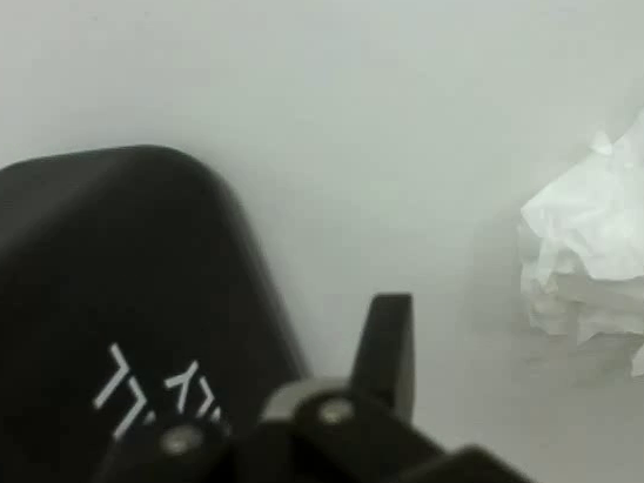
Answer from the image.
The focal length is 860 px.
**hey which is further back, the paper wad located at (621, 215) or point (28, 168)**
point (28, 168)

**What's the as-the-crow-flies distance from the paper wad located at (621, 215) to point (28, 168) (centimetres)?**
about 22.2 centimetres

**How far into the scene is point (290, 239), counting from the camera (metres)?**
about 0.365 metres

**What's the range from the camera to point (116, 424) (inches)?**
about 11.0 inches

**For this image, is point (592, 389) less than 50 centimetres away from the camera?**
yes

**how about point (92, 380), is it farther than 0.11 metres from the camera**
yes

